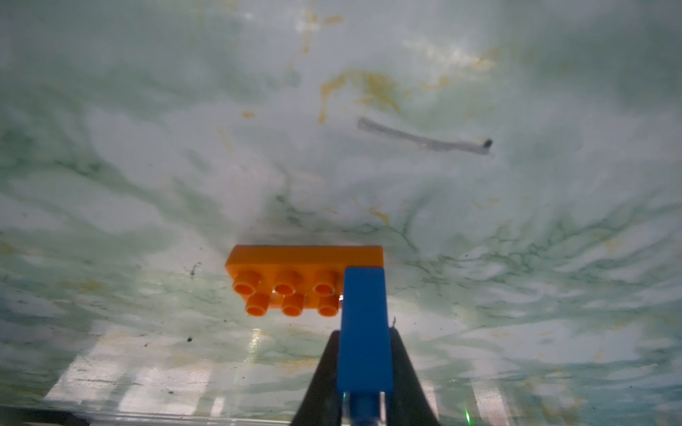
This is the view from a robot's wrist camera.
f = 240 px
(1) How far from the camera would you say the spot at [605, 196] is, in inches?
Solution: Roughly 3.3 inches from the viewpoint.
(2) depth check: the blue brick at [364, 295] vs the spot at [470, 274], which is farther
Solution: The spot at [470, 274].
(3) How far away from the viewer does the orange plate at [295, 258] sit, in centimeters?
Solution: 9.4 centimeters or so.
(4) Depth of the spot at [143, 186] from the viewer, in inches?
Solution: Close to 3.2 inches.
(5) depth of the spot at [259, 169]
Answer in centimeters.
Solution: Depth: 7.8 centimeters.
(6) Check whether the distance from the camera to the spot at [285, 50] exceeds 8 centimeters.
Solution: Nope.
